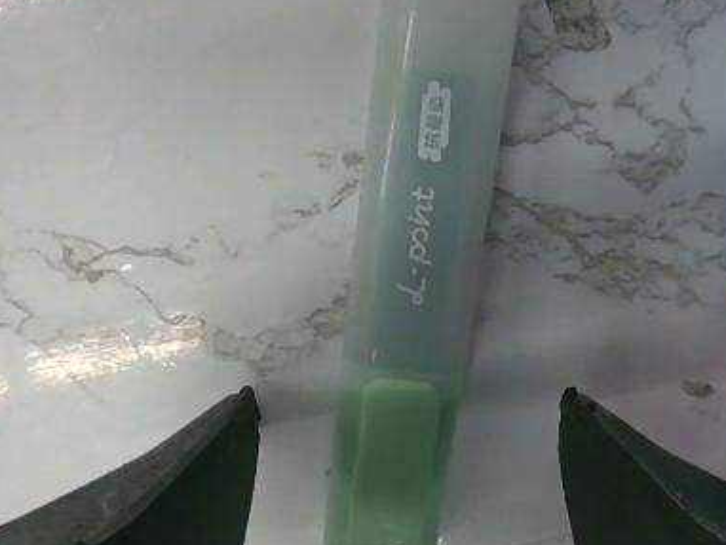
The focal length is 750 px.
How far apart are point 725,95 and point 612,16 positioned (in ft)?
0.089

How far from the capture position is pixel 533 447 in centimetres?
15.5

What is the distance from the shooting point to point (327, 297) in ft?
0.488

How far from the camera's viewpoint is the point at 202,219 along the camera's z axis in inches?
5.74

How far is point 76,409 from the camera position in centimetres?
15.4

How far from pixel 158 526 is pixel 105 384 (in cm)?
6.5

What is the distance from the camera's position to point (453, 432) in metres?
0.140

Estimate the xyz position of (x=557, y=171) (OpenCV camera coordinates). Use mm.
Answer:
(38, -19, 143)

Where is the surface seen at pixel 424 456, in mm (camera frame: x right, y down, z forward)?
(12, 35, 137)

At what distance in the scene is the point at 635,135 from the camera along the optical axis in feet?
0.465

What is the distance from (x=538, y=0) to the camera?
0.137 m

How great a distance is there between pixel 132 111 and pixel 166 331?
0.043m

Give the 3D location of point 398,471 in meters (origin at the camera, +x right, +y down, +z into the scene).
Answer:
(0.007, 0.038, 0.138)

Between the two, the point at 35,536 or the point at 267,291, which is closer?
the point at 35,536

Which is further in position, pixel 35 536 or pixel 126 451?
pixel 126 451

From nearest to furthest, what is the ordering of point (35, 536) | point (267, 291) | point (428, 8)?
point (35, 536)
point (428, 8)
point (267, 291)

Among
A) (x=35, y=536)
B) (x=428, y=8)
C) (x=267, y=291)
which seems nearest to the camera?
(x=35, y=536)

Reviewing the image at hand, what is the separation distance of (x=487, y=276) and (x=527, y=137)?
0.028 m

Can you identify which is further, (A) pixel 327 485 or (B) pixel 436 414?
(A) pixel 327 485

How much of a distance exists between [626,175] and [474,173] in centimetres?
3.5

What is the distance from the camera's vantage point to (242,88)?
141 mm

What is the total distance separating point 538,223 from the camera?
5.73 inches

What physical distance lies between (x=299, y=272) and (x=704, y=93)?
0.281 ft
